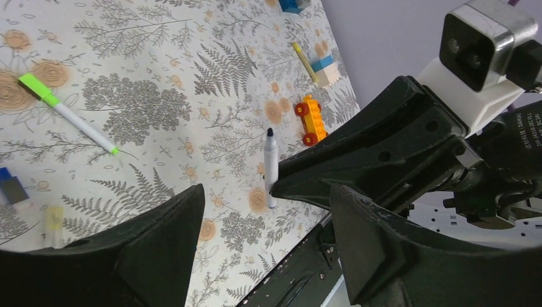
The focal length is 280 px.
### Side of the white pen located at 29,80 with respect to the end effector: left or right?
left

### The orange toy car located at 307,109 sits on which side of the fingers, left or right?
right

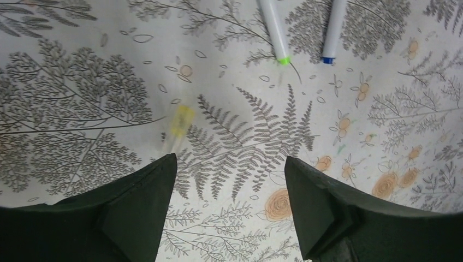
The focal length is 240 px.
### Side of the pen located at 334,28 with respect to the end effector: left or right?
right

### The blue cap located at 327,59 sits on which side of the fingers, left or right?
right

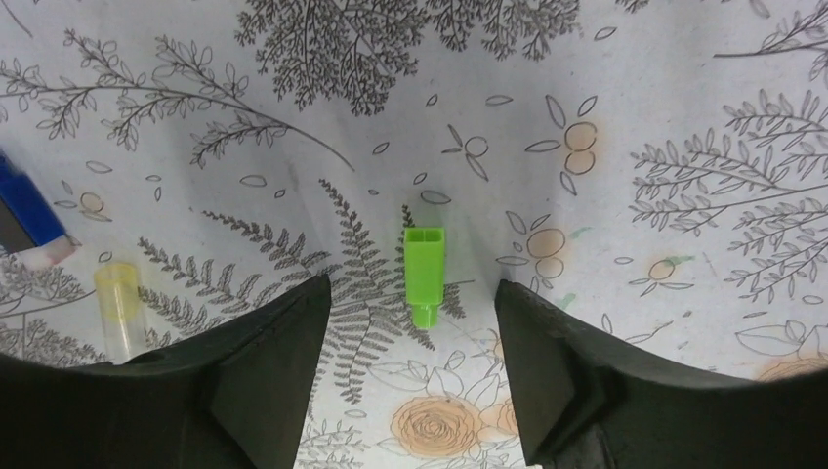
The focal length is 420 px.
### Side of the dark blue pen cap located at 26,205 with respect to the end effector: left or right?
left

